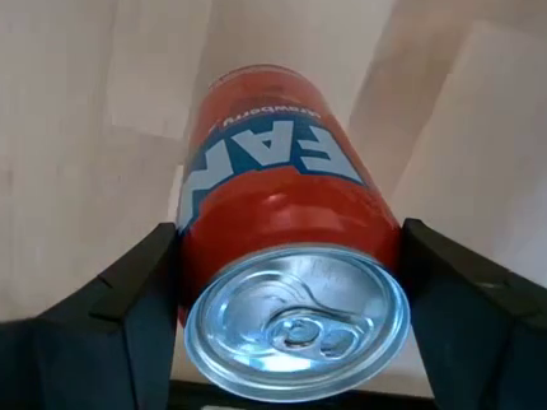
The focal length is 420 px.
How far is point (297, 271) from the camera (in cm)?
8.8
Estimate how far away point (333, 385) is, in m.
0.102
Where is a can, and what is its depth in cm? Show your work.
Position in the image: (295, 312)
Edge pixels: (181, 236), (398, 230)
Apparent size = sqrt((398 - 181)^2 + (236 - 230)^2) = 217 px
Real size: about 5.0 cm
Distance = focal length * real size / apparent size = 420 * 5.0 / 217 = 9.7 cm
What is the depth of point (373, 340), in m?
0.097
